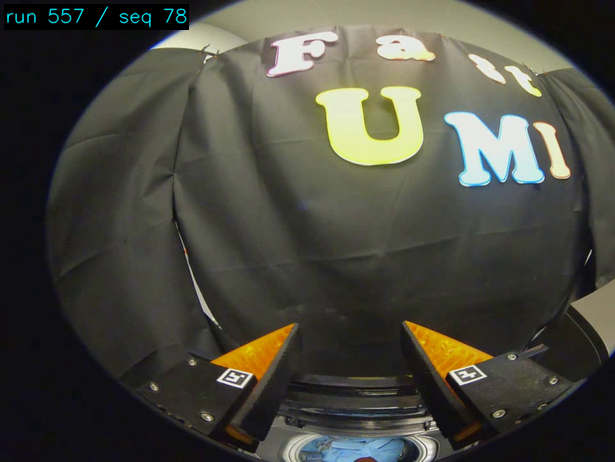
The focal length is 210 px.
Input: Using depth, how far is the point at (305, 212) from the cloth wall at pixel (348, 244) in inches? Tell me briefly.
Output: I get 6.3 in.
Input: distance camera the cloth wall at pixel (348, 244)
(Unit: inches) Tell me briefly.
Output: Somewhere near 22.5 in.
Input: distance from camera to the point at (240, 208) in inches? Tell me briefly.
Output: The camera is 22.6 in from the point at (240, 208).
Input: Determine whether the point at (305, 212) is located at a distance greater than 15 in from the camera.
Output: Yes
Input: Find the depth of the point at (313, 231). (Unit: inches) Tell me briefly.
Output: 22.7 in.
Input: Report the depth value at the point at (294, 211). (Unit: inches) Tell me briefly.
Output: 22.6 in, roughly.
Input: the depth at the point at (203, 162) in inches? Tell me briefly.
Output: It's about 21.4 in away.
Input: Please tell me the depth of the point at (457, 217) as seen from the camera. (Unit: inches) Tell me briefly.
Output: 19.6 in from the camera.
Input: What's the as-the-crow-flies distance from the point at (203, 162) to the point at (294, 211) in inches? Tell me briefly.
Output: approx 13.6 in
